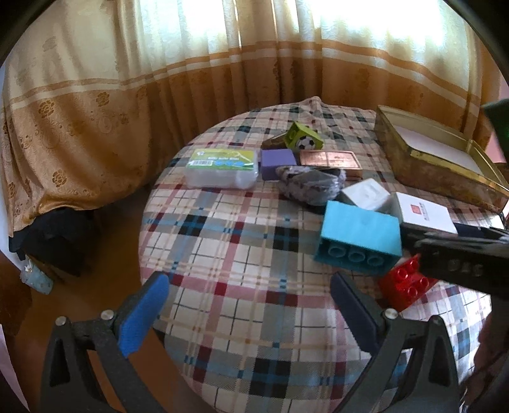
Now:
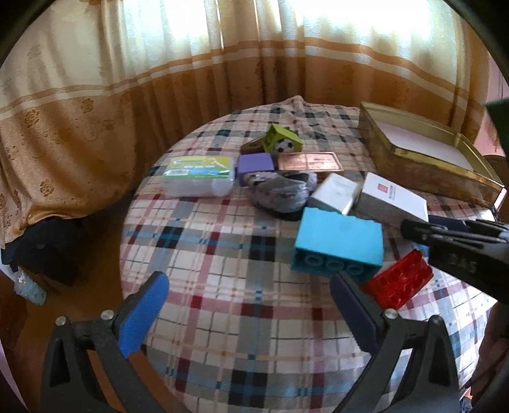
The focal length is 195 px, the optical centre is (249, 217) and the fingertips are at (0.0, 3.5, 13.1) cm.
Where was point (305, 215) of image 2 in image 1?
[328, 208]
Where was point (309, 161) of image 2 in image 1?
[330, 158]
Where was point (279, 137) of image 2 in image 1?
[301, 134]
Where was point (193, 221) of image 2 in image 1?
[217, 211]
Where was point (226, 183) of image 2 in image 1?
[250, 176]
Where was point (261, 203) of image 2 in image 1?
[294, 195]
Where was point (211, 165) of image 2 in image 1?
[235, 158]
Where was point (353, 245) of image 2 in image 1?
[373, 237]
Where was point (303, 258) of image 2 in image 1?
[327, 249]
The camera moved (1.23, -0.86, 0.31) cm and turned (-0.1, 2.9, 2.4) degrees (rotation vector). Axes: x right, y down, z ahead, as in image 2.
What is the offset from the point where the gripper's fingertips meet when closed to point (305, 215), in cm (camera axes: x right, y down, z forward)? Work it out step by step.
Same point in image 1: (328, 208)
Lens distortion: too large to triangulate
Depth by eye ~ 13.7 cm
Right of the camera ~ 4.1 cm
Down from the camera ~ -0.2 cm
Offset = (right, down, depth) - fingertips = (4.1, -0.2, 13.7) - (0.0, 3.5, 13.1) = (4.1, -3.7, 0.6) cm
Between the fingers? no
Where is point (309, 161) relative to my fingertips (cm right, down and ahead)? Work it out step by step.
Same point in image 1: (330, 158)
Lens distortion: small
Without the rotation = (330, 158) rotated by (0.1, -2.9, -2.4) degrees = (316, 156)
Parallax in x = 316 - 309 = 7 px, too small to triangulate
Depth by eye ~ 20.9 cm
Right of the camera ~ 6.9 cm
Down from the camera ~ -6.4 cm
Offset = (right, down, depth) - fingertips = (6.9, -6.4, 20.9) - (0.0, 3.5, 13.1) = (6.9, -9.9, 7.8) cm
Between the fingers? no
